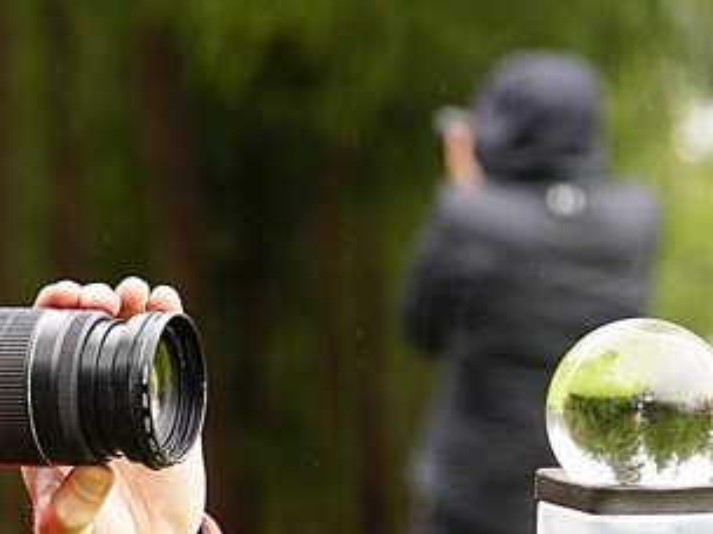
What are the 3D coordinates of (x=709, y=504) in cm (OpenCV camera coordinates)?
(27, 18, 182)

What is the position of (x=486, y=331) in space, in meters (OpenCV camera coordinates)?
(0.31, 0.15, 5.56)

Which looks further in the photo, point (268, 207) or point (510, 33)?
point (268, 207)

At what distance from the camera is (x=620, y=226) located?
222 inches

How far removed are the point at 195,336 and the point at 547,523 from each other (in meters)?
0.37

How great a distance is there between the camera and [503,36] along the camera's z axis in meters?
10.3

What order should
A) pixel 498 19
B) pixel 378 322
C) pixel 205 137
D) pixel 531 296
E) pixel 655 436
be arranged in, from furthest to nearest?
pixel 378 322 > pixel 205 137 > pixel 498 19 > pixel 531 296 > pixel 655 436

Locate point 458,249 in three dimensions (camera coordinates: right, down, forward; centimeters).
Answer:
(24, -4, 560)

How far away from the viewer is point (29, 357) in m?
1.97

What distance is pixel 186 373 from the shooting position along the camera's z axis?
6.73 feet

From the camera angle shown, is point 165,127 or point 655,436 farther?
point 165,127

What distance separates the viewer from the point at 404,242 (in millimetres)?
13510

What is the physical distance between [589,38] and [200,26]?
7.47ft

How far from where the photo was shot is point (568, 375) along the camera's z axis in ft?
6.26

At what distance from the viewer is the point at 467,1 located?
9813mm

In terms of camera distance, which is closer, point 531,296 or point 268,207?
point 531,296

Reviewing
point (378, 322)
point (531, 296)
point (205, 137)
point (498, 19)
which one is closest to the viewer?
point (531, 296)

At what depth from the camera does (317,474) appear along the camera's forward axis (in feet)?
46.9

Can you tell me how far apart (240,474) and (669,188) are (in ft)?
11.7

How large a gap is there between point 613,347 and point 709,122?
11.8 meters

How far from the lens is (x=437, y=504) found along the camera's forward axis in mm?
5501

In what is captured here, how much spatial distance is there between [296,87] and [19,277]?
66.9 inches

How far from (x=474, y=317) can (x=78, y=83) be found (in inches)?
247
